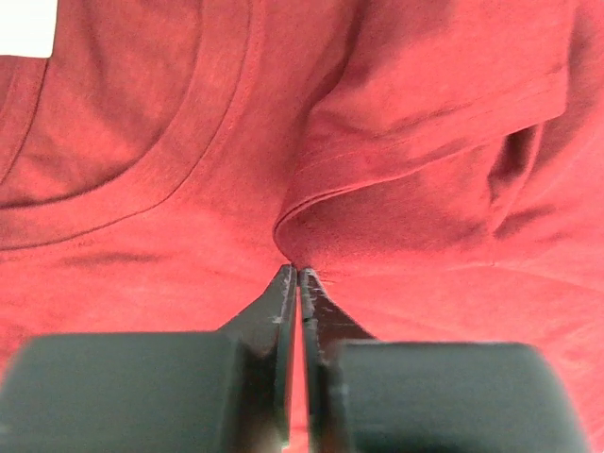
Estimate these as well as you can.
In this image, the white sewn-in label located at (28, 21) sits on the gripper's left.
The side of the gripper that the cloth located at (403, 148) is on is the right.
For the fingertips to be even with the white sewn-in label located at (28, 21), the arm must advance 5.7 centimetres.
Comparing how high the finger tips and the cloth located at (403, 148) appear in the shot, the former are lower.
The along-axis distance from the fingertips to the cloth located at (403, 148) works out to 6.4 centimetres.
